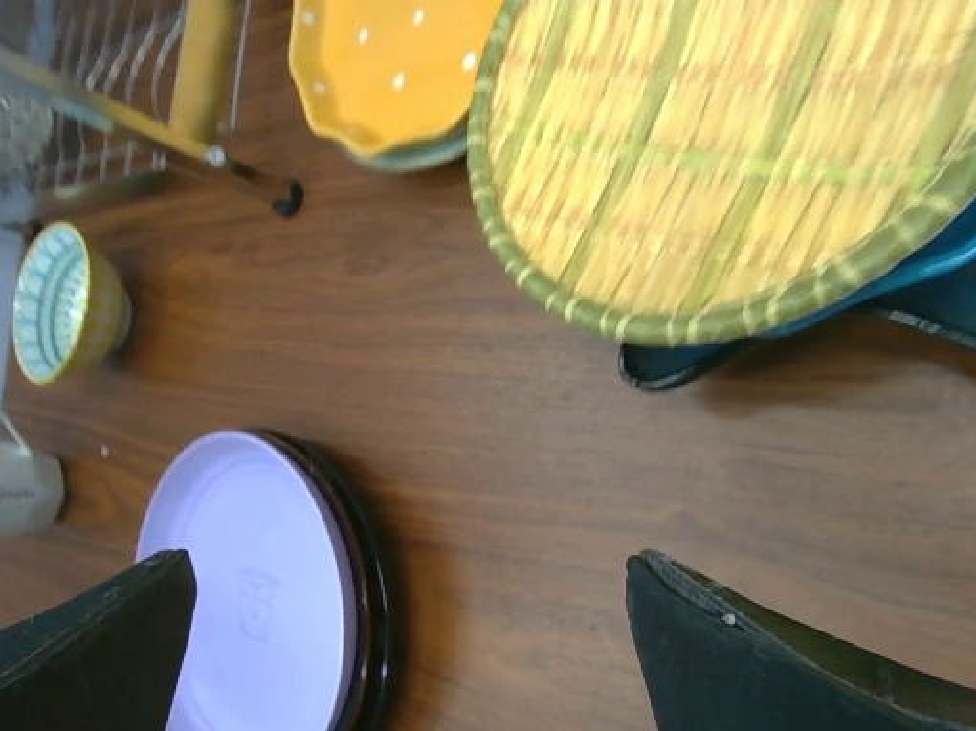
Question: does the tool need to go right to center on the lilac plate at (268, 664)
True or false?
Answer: false

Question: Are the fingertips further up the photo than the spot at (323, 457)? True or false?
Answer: false

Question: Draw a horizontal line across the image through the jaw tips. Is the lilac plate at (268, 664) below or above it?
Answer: below

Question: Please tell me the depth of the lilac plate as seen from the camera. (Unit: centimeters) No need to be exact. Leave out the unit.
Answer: 43

